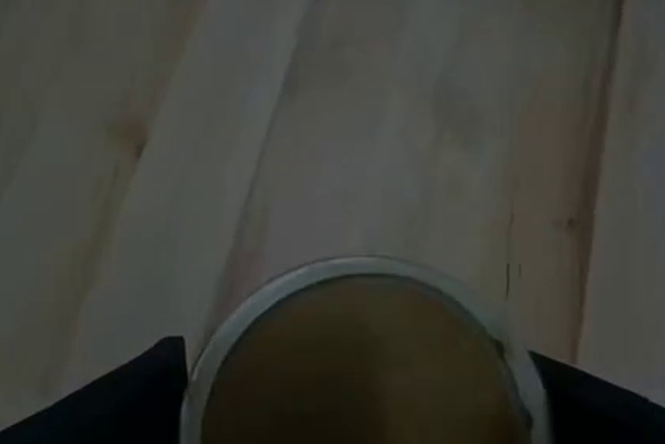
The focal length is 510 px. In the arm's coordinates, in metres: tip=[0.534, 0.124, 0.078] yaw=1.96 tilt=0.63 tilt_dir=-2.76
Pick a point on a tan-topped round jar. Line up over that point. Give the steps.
Tan-topped round jar: at (363, 411)
Going straight down, the gripper lands at: (345, 359)
Offset right in the image: about 0.000 m
Offset up in the image: about -0.011 m
Image right, in the arm's axes = (cos(yaw), sin(yaw)) = (cos(1.96), sin(1.96)) = (-0.379, 0.925)
Image up, in the arm's axes = (-sin(yaw), cos(yaw)) = (-0.925, -0.379)
Move = offset right * image right + offset up * image up = 0.000 * (-0.379, 0.925) + (-0.011) * (-0.925, -0.379) = (0.010, 0.004) m
Target = tip + move = (0.534, 0.124) + (0.010, 0.004) = (0.544, 0.128) m
Length of the move = sqrt(0.010^2 + 0.004^2) = 0.011 m
Already lined up (within 0.02 m)? 0.011 < 0.02, so yes
